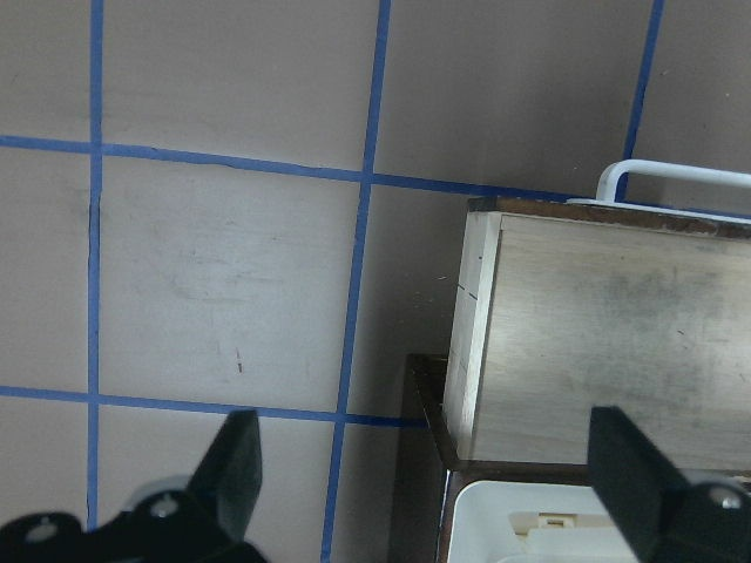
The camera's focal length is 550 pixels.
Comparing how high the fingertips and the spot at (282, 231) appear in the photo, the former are lower.
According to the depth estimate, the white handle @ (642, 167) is 36.0cm from the camera.
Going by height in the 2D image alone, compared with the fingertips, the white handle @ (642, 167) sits higher.
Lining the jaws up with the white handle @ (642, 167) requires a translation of 15.3cm to the right and 6.9cm up.
